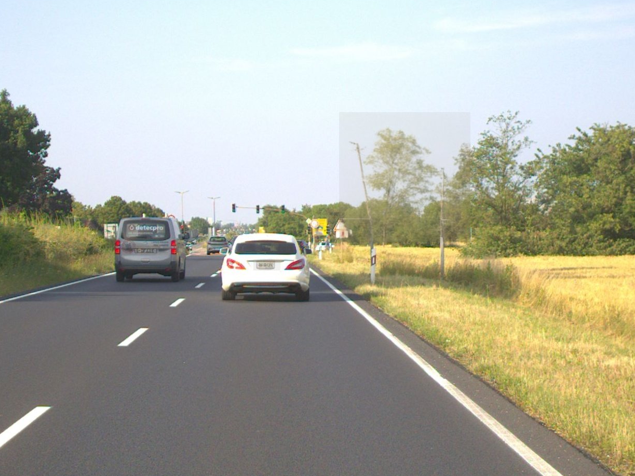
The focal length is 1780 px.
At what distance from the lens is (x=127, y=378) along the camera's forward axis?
18019 millimetres

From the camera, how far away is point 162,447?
41.3 ft

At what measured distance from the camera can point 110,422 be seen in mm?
14107

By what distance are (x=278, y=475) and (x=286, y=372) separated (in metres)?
7.77

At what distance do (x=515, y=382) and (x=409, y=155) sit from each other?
44019 mm

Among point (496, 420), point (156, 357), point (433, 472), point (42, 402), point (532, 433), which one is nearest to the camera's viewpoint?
point (433, 472)

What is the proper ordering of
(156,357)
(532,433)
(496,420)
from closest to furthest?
1. (532,433)
2. (496,420)
3. (156,357)

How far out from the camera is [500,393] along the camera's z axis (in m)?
16.6

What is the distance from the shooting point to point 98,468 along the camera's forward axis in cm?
1124

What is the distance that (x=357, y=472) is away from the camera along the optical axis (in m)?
11.0

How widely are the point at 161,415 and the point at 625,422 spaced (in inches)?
152

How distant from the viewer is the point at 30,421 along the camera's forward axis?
13773 mm

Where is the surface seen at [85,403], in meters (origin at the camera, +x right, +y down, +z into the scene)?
(-2.02, 1.43, 15.46)

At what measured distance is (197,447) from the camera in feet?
40.0

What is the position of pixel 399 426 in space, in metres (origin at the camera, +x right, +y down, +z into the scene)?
(0.63, 1.46, 13.82)

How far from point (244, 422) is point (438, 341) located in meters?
11.1

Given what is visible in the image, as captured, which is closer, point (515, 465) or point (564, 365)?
point (515, 465)

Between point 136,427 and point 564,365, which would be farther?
point 564,365

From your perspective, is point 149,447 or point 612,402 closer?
point 149,447

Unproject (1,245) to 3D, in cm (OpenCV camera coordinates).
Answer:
(-888, 22, 4984)

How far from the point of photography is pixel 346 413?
48.8ft

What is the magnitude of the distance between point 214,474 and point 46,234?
4594cm

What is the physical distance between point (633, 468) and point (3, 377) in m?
7.93
